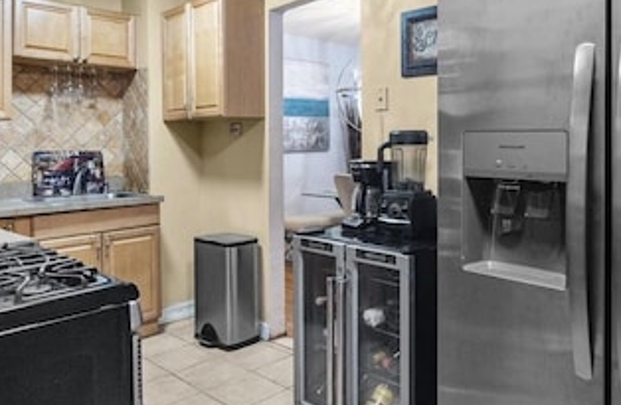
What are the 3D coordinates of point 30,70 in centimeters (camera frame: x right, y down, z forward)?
(-203, -98, 369)

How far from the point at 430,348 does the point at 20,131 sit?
321 cm

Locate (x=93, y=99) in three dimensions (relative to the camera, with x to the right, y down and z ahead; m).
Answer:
(-1.70, -0.83, 4.01)

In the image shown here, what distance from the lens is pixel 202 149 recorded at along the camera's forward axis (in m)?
4.17

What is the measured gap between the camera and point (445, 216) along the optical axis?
1514mm

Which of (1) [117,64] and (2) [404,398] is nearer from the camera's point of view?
(2) [404,398]

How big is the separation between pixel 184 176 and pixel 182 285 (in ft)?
2.80

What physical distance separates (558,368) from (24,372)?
1213 mm

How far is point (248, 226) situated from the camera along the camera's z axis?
12.4 feet

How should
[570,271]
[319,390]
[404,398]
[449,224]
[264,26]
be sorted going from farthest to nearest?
[264,26], [319,390], [404,398], [449,224], [570,271]

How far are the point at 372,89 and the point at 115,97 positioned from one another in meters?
2.38

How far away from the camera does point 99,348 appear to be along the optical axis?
119 centimetres

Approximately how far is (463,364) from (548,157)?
2.14 ft

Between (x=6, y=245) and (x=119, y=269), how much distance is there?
1830mm

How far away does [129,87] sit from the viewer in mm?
4099

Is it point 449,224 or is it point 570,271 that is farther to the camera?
point 449,224

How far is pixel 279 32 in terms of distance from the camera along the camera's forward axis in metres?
3.48

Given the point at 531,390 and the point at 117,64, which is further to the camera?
the point at 117,64

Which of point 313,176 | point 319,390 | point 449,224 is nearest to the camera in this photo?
point 449,224

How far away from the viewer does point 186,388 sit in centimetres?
300

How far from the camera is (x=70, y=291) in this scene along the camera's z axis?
1.17m

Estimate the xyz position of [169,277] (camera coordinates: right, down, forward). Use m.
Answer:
(-1.08, 0.55, 4.05)

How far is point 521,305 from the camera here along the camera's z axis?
1.36m
